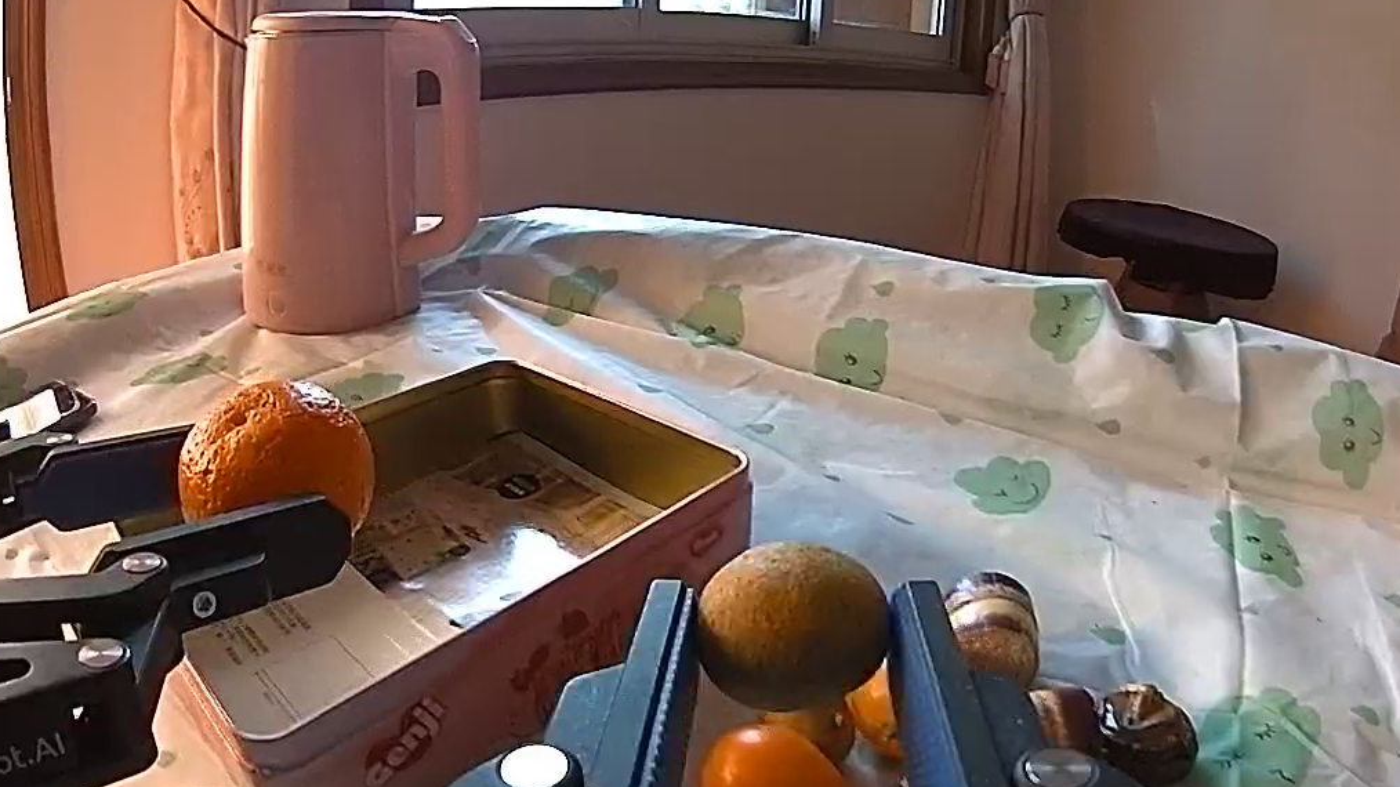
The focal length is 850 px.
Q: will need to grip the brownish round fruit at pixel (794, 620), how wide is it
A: Around 2.5 centimetres.
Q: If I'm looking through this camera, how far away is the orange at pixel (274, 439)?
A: Around 14.6 centimetres.
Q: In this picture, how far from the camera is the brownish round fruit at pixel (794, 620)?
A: Around 10.8 centimetres.
